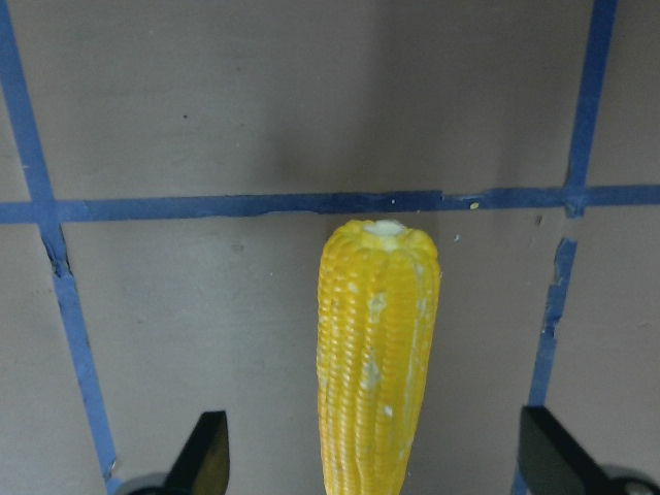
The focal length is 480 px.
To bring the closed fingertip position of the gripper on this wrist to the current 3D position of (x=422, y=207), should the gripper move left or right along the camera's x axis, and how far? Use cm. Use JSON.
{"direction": "right", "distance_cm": 2.9}

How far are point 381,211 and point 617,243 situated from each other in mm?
119

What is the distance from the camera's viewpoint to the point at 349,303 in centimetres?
18.6

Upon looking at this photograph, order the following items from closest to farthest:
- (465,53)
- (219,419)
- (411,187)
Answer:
(219,419), (465,53), (411,187)

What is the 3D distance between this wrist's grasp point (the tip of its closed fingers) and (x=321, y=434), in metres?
0.074

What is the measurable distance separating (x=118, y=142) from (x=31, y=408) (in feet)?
0.503

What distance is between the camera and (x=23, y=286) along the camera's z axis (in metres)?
0.222

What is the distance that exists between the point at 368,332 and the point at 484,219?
0.082m

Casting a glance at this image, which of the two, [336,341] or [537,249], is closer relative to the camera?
[336,341]

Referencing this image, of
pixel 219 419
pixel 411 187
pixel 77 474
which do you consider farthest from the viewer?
pixel 77 474

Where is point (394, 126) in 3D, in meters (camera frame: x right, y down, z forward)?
(0.026, -0.053, 0.205)

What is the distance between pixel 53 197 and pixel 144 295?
0.192 feet

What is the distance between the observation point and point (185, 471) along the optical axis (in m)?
0.113

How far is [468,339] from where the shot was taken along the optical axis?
25.0 centimetres

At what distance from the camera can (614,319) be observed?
251 millimetres

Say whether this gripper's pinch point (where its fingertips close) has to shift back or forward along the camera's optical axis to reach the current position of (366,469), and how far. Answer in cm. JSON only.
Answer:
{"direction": "forward", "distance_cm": 5.6}

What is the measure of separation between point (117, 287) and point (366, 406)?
0.420 ft

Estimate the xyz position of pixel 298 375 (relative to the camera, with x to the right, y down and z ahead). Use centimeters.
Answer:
(-1.8, 6.7, 25.3)

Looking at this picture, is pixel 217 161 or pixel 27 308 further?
pixel 27 308

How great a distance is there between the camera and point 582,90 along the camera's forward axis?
0.204m

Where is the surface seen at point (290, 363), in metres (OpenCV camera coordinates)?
(-0.022, 0.059, 0.249)

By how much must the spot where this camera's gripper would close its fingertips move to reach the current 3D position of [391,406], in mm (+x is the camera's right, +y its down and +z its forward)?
(12, 9, 41)

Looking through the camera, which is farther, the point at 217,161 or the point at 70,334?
the point at 70,334

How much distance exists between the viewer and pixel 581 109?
0.679 ft

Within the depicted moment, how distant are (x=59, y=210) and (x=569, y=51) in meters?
0.228

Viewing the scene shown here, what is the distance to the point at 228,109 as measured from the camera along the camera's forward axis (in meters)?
0.198

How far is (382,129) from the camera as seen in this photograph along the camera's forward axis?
205 millimetres
